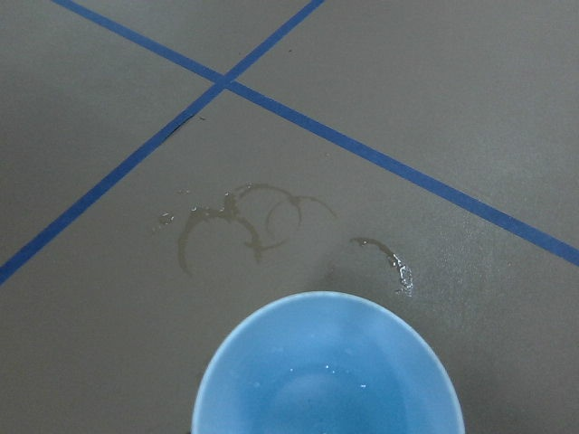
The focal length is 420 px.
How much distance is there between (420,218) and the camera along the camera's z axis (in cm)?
24.9

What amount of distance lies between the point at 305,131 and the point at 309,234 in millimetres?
81

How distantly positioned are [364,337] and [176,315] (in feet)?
0.368

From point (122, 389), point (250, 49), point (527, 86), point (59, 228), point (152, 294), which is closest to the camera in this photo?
point (122, 389)

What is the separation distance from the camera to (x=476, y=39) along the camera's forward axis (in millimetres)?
331

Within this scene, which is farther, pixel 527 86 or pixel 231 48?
pixel 231 48

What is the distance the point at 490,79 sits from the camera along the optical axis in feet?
1.007

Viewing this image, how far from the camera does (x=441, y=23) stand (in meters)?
0.343

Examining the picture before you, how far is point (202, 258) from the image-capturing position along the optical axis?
24.1cm

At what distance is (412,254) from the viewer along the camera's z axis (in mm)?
237

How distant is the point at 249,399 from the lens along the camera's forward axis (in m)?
0.171

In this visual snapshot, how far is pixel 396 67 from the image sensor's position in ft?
1.043

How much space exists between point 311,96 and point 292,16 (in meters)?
0.097

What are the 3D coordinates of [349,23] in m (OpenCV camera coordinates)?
(0.050, -0.159, 0.347)

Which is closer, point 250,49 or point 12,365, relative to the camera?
point 12,365

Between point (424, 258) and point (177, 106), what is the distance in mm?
202

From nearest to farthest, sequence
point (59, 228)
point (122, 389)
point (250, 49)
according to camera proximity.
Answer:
point (122, 389) < point (59, 228) < point (250, 49)

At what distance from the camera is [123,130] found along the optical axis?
29.4cm

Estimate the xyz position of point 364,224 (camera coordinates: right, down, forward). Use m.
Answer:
(0.044, 0.006, 0.248)

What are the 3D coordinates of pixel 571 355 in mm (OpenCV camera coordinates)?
(139, 69, 205)

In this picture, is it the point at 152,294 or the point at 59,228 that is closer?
the point at 152,294

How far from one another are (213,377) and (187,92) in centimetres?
23.7

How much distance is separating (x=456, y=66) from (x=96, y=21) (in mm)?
304
